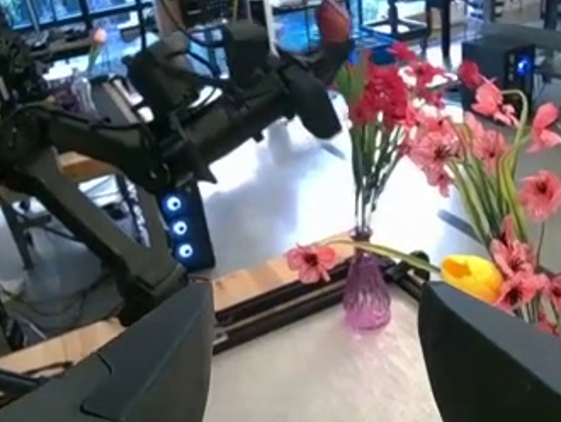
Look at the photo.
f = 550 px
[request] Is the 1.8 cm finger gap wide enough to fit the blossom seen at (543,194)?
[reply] no
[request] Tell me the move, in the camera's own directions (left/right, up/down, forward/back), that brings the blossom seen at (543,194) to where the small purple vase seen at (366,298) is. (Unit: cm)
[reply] left 5.7; down 13.3; forward 41.4
